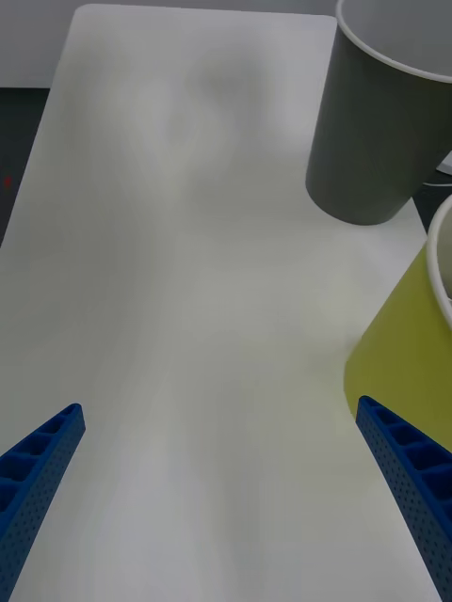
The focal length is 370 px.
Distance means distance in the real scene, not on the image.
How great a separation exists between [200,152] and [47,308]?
35.0 cm

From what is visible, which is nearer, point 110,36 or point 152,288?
point 152,288

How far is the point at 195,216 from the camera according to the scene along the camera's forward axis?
1.777 ft

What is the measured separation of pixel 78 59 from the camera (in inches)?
28.29

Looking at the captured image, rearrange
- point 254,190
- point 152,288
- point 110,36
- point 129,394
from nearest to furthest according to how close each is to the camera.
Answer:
1. point 129,394
2. point 152,288
3. point 254,190
4. point 110,36

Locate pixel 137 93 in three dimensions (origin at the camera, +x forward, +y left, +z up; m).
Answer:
(0.675, 0.157, 0.388)

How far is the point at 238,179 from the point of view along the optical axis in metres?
0.587

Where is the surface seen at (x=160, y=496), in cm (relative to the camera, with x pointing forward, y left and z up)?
(36.0, 6.0, -18.9)

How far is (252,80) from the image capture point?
0.721 meters

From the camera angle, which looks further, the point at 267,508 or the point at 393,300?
the point at 267,508

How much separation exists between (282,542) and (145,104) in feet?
2.270

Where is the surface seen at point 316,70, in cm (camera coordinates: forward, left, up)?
(74.6, -19.3, 47.8)

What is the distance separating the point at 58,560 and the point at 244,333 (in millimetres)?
290

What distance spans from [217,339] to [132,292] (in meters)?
0.124

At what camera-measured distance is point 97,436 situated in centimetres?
38.1

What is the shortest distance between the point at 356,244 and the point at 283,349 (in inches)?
8.00

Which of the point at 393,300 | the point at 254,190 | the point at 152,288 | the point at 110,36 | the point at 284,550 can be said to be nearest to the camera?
the point at 393,300

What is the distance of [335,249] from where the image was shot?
527 mm

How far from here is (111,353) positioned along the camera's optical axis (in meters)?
0.427

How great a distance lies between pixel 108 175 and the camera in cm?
56.7

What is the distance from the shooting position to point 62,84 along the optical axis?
0.677 metres

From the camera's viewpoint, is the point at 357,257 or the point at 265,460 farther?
the point at 357,257

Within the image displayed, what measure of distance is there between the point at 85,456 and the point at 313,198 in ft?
1.528
